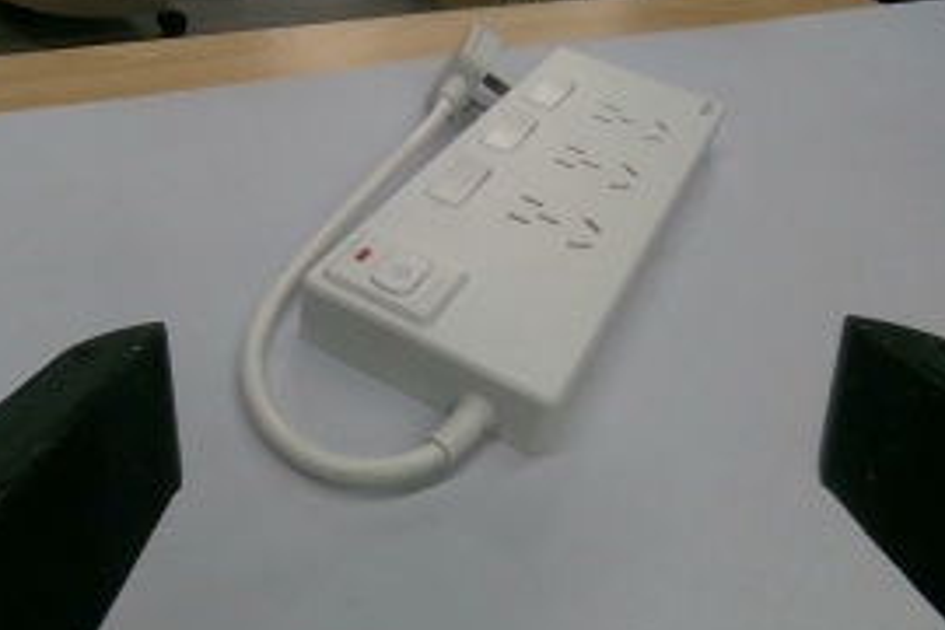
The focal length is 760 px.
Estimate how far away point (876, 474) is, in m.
0.090
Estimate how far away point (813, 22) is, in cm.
50.5
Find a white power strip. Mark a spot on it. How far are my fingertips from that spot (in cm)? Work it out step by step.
Where the fingertips would meet: at (482, 362), depth ≈ 11.4 cm
White power strip: at (463, 292), depth ≈ 23.6 cm
Forward = object depth − fingertip depth = 23.6 − 11.4 = 12.2 cm
Right of the fingertips ≈ 0.5 cm
Down from the fingertips ≈ -1.4 cm
Straight-line distance = √(forward² + right² + down²) = √(12.2² + 0.5² + (-1.4)²) = 12.3 cm
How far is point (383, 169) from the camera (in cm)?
29.0
